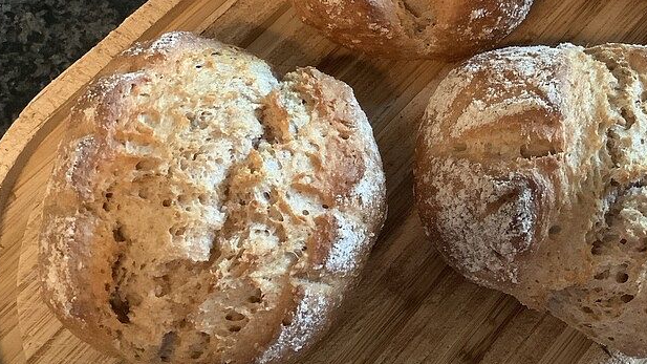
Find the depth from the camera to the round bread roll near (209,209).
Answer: Around 30.9 centimetres
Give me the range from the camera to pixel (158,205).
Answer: Around 30.9 centimetres
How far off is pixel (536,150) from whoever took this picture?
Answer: Around 32.4 centimetres
